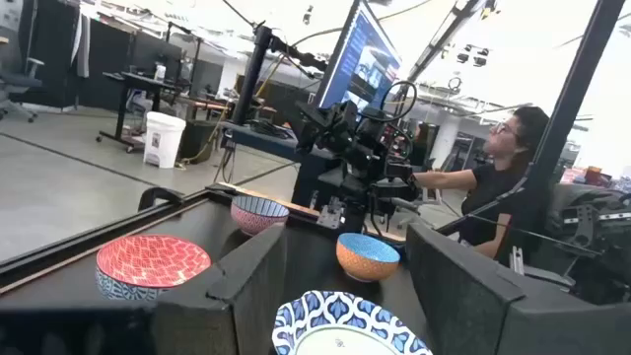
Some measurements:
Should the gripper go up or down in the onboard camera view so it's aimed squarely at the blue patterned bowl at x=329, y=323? down
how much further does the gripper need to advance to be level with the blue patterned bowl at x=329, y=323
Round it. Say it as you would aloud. twenty-three centimetres
